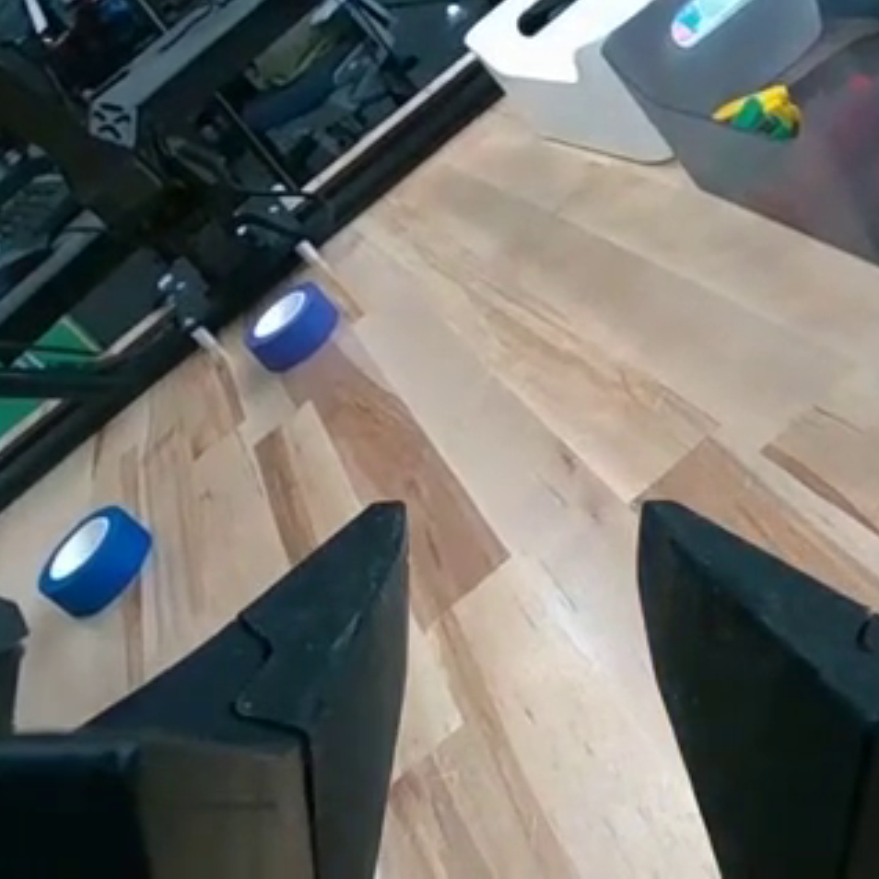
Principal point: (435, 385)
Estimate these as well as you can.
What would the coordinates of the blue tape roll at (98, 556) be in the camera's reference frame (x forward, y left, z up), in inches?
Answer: (19.4, 7.7, -3.8)
